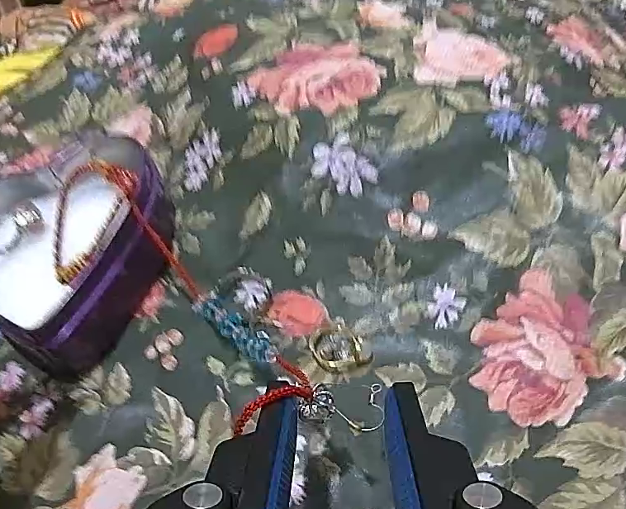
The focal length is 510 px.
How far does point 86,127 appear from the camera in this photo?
0.274 m

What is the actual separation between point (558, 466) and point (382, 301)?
0.087 meters

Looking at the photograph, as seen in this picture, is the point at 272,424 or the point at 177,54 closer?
the point at 272,424

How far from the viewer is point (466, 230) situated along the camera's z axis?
0.609 ft

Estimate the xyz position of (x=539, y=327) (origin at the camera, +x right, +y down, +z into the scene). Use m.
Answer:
(0.081, 0.026, 0.169)

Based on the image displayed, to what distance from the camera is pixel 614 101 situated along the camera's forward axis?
8.00 inches

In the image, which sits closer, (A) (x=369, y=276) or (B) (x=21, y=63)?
(A) (x=369, y=276)

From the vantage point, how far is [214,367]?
17.7 cm

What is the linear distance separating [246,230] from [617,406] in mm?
153

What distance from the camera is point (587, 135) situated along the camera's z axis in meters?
0.187

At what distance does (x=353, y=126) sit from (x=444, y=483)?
0.512 feet

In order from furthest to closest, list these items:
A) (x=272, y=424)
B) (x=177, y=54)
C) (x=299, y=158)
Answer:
(x=177, y=54), (x=299, y=158), (x=272, y=424)

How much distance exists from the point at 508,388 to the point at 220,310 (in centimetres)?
11.0

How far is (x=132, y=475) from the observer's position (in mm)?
155

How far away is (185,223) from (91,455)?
106mm

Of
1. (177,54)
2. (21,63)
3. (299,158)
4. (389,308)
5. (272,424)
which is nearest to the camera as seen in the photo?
(272,424)

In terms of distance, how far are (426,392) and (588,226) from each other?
0.289 feet

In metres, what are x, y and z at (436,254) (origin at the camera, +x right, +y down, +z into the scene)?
(0.046, 0.000, 0.186)

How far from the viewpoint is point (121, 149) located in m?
0.210

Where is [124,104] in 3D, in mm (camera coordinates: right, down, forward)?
(-110, -88, 275)

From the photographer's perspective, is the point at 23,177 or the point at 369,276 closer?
the point at 369,276

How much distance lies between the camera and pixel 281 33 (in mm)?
257

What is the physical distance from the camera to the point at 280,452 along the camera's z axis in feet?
0.309
